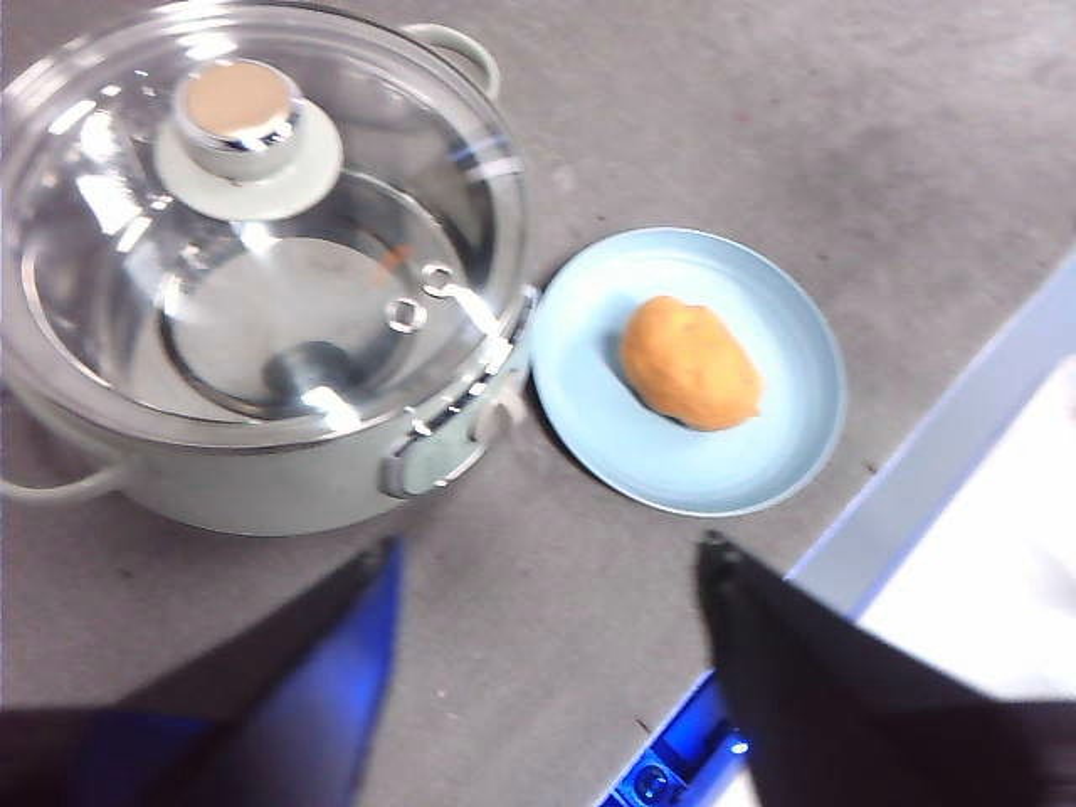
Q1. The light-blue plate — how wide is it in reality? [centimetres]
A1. 20.1 cm

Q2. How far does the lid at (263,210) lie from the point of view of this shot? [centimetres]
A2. 30.4 cm

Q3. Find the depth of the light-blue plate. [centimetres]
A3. 46.2 cm

